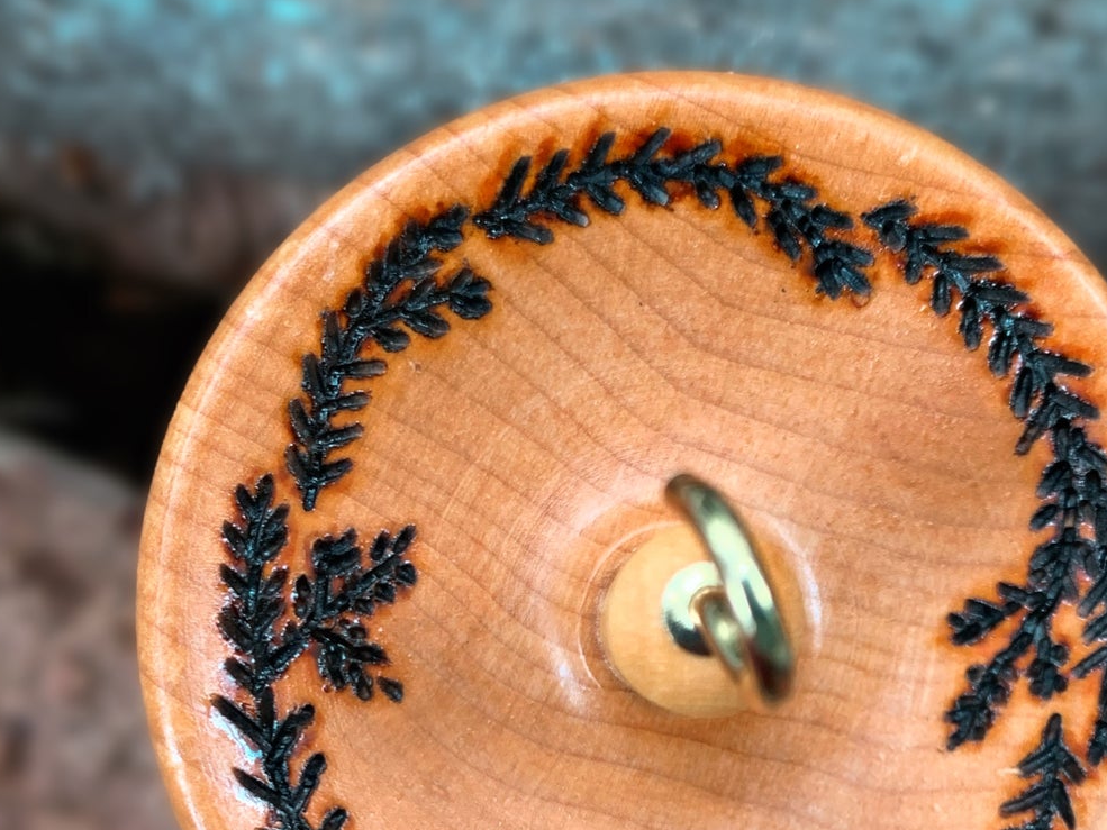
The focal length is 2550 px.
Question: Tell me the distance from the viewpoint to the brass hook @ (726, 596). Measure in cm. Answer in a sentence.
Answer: The brass hook @ (726, 596) is at a depth of 13.5 cm.

